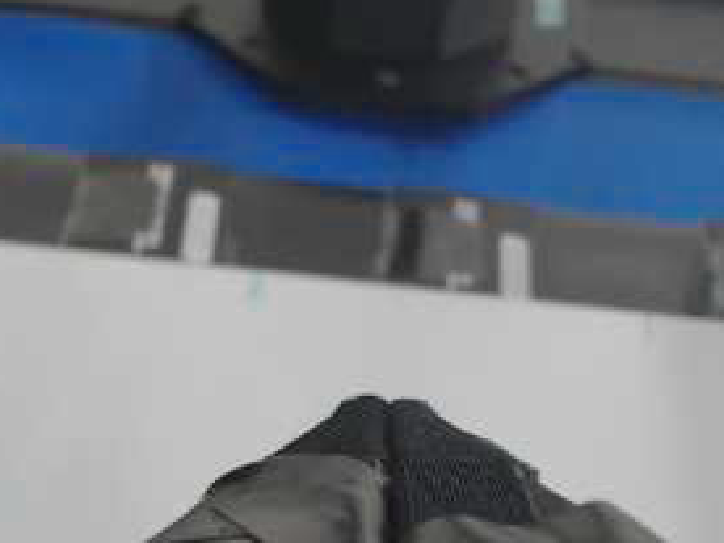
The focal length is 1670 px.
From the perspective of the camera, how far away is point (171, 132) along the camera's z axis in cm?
75.6

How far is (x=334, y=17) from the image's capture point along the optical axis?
80.5 cm

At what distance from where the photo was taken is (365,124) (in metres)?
0.78

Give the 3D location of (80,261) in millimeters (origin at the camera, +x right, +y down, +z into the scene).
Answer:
(-72, -3, 429)

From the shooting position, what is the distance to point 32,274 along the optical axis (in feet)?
1.39

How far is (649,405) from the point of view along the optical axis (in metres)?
0.41

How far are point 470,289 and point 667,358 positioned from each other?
0.11 metres

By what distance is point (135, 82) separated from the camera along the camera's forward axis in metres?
0.79

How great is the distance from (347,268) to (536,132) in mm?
222

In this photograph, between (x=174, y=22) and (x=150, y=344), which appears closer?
(x=150, y=344)

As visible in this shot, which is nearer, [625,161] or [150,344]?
[150,344]

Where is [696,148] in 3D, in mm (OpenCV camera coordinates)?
(160, -59, 798)

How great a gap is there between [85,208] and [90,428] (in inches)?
6.76

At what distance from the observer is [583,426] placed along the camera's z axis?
0.40 metres

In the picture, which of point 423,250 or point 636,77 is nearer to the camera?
point 423,250

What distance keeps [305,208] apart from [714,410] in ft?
0.81

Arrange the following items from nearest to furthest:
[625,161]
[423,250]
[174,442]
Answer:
[174,442] < [423,250] < [625,161]

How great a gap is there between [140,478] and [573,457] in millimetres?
101

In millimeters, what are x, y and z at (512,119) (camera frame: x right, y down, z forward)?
(72, -72, 800)

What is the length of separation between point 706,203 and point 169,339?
1.336 ft

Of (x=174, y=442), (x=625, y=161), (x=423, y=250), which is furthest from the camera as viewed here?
(x=625, y=161)

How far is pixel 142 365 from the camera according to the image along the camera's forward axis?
39.9cm

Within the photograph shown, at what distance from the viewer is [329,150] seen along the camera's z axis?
758 millimetres
